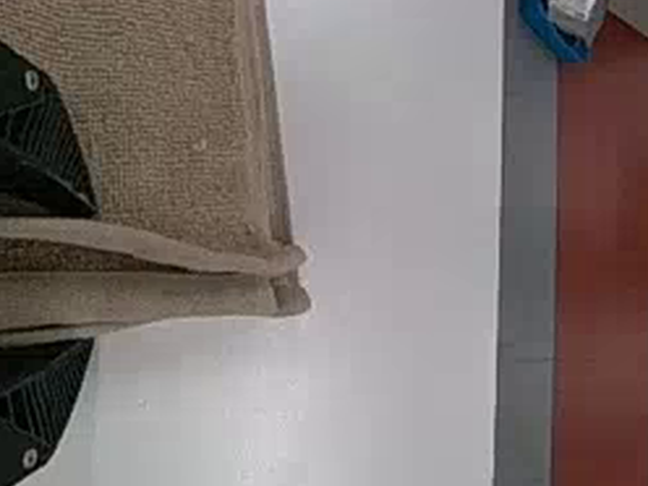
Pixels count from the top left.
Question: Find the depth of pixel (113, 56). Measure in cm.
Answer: Roughly 19.8 cm

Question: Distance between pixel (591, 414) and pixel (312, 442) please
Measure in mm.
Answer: Roughly 2113 mm

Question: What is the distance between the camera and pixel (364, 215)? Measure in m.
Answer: Roughly 0.283 m

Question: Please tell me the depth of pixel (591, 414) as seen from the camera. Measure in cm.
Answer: Roughly 206.7 cm

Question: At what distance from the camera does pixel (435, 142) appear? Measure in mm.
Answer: Roughly 320 mm

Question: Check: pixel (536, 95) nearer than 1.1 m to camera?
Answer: No

